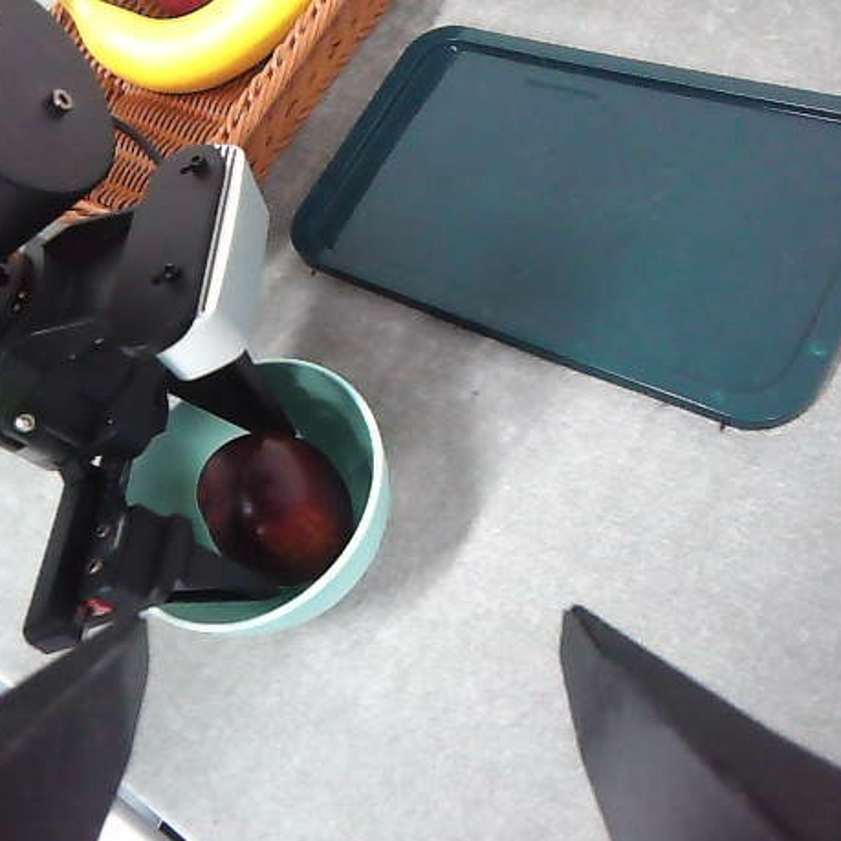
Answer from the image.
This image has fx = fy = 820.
gripper-frame offset to the wicker basket at pixel (303, 76)? Give it in mm. Format: JSON Use signs: + is right and down and forward.
=> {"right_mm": -27, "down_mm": -92, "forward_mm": 387}
How far away from the fingertips is the banana at pixel (182, 37)? Give it in mm. Format: JSON
=> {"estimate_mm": 443}
Which is in closer range of the fingertips, the dark teal tray at pixel (631, 220) or the dark maroon plum at pixel (275, 504)? Format: JSON
=> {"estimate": "dark maroon plum"}
